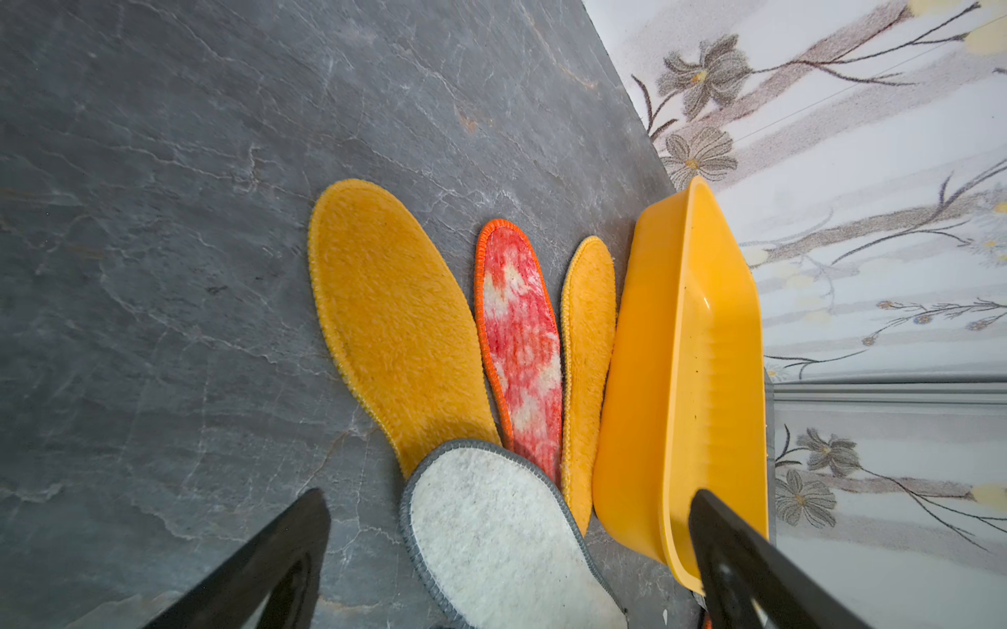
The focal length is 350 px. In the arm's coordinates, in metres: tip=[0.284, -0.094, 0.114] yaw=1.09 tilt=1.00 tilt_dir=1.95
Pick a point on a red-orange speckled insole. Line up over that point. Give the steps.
Red-orange speckled insole: at (519, 335)
Where the gripper would land: (359, 461)
Offset right in the image: about 0.099 m
Offset up in the image: about 0.065 m
Image right, in the arm's axes = (cos(yaw), sin(yaw)) = (cos(1.09), sin(1.09)) = (0.462, 0.887)
Image up, in the arm's axes = (-sin(yaw), cos(yaw)) = (-0.887, 0.462)
Move = offset right * image right + offset up * image up = 0.099 * (0.462, 0.887) + 0.065 * (-0.887, 0.462) = (-0.012, 0.118) m
Goal = tip + move = (0.284, -0.094) + (-0.012, 0.118) = (0.272, 0.024) m
Length of the move = sqrt((-0.012)^2 + 0.118^2) = 0.119 m
Lined up before moving (within 0.02 m)? 0.119 >= 0.02, so no
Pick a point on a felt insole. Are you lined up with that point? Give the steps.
Felt insole: at (396, 322)
Where the gripper would land: (359, 461)
Offset right in the image: about 0.011 m
Offset up in the image: about 0.063 m
Image right, in the arm's axes = (cos(yaw), sin(yaw)) = (cos(1.09), sin(1.09)) = (0.462, 0.887)
Image up, in the arm's axes = (-sin(yaw), cos(yaw)) = (-0.887, 0.462)
Move = offset right * image right + offset up * image up = 0.011 * (0.462, 0.887) + 0.063 * (-0.887, 0.462) = (-0.051, 0.039) m
Goal = tip + move = (0.284, -0.094) + (-0.051, 0.039) = (0.233, -0.055) m
Length of the move = sqrt((-0.051)^2 + 0.039^2) = 0.064 m
Lined up (within 0.02 m)? 0.064 >= 0.02, so no
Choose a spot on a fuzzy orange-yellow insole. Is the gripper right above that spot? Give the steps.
Fuzzy orange-yellow insole: at (589, 286)
Where the gripper would land: (359, 461)
Offset right in the image: about 0.184 m
Offset up in the image: about 0.114 m
Image right, in the arm's axes = (cos(yaw), sin(yaw)) = (cos(1.09), sin(1.09)) = (0.462, 0.887)
Image up, in the arm's axes = (-sin(yaw), cos(yaw)) = (-0.887, 0.462)
Move = offset right * image right + offset up * image up = 0.184 * (0.462, 0.887) + 0.114 * (-0.887, 0.462) = (-0.016, 0.216) m
Goal = tip + move = (0.284, -0.094) + (-0.016, 0.216) = (0.268, 0.122) m
Length of the move = sqrt((-0.016)^2 + 0.216^2) = 0.217 m
Lined up (within 0.02 m)? 0.217 >= 0.02, so no
